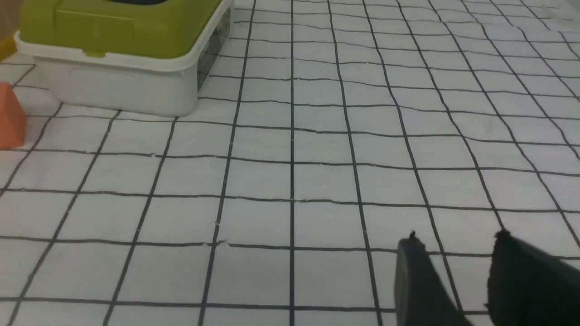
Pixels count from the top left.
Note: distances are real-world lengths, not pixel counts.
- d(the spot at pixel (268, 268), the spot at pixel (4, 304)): 16 cm
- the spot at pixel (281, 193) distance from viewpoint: 33 cm
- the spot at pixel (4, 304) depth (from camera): 25 cm
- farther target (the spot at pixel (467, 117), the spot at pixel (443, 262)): The spot at pixel (467, 117)
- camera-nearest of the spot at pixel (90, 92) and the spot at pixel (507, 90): The spot at pixel (90, 92)
